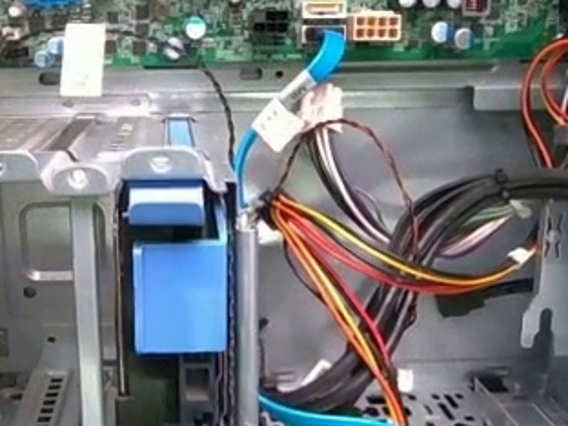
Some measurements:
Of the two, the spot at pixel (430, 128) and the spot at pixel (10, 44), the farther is the spot at pixel (430, 128).
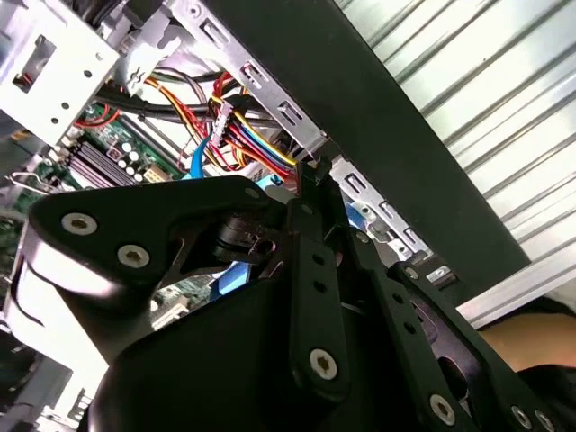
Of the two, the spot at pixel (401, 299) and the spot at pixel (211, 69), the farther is the spot at pixel (211, 69).
